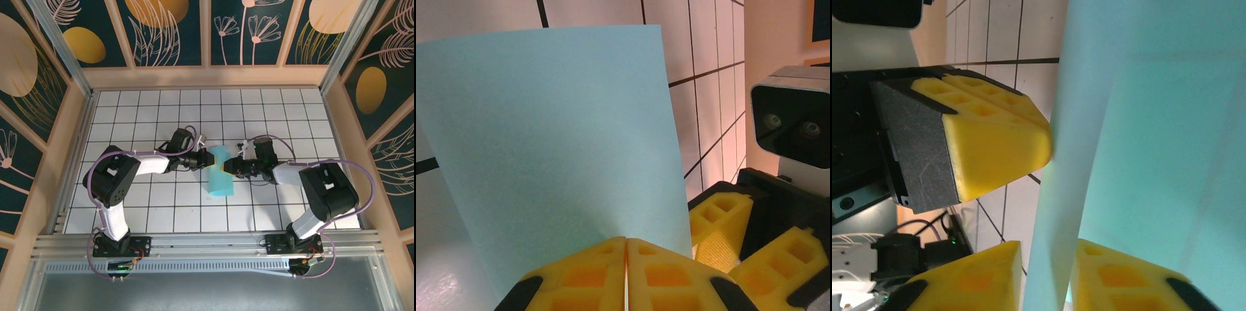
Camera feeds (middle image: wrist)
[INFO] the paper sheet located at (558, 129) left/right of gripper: left
